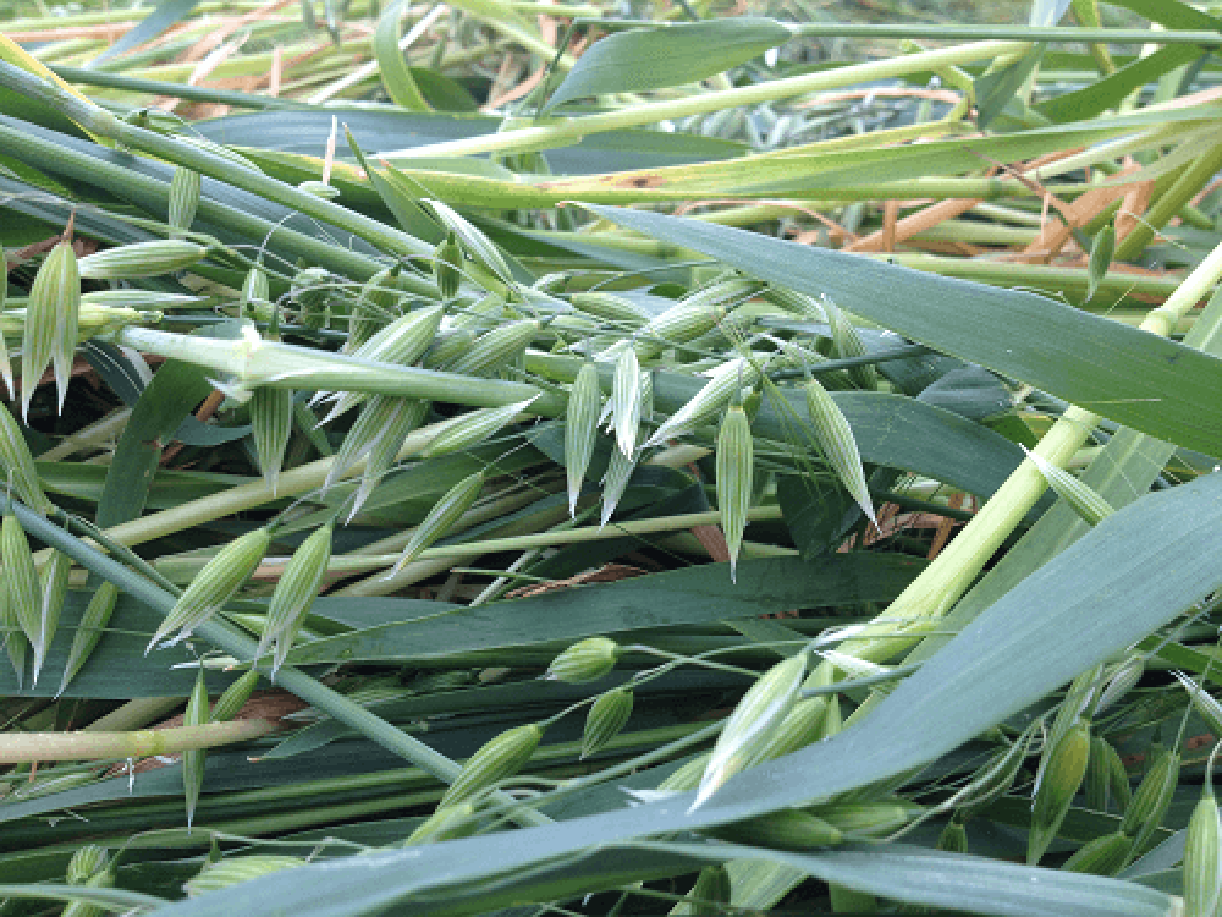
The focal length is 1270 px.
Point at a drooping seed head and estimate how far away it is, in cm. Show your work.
Location: (296, 595)
Endpoints: (272, 678), (326, 524)
Size in the image = sqrt((326 - 272)^2 + (678 - 524)^2) = 163 px
Real size: about 2.3 cm
Distance = focal length * real size / size in the image = 1270 * 2.3 / 163 = 17.9 cm
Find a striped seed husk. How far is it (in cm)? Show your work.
Location: (52, 324)
Endpoints: (28, 419), (64, 243)
Size in the image = sqrt((64 - 28)^2 + (419 - 243)^2) = 180 px
Real size: about 2.4 cm
Distance = focal length * real size / size in the image = 1270 * 2.4 / 180 = 16.9 cm
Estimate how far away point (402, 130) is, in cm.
31.9
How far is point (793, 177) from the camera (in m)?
0.276
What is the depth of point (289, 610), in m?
0.176
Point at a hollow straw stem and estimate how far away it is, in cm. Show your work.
Location: (709, 101)
Endpoints: (382, 155), (1027, 42)
Size in the image = sqrt((1027 - 382)^2 + (155 - 42)^2) = 655 px
Real size: about 15.2 cm
Distance = focal length * real size / size in the image = 1270 * 15.2 / 655 = 29.5 cm
